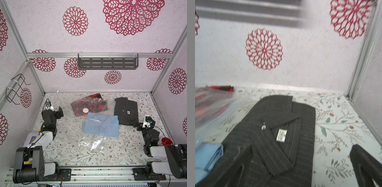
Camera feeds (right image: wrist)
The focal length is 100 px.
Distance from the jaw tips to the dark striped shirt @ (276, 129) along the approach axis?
roughly 15.3 centimetres
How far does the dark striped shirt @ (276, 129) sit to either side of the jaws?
left by 7.1 centimetres
